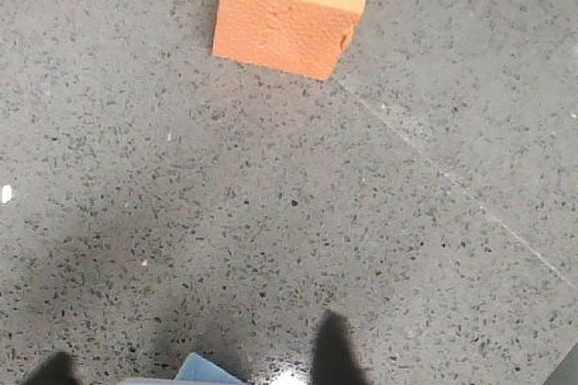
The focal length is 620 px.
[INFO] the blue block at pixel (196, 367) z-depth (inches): 9.0
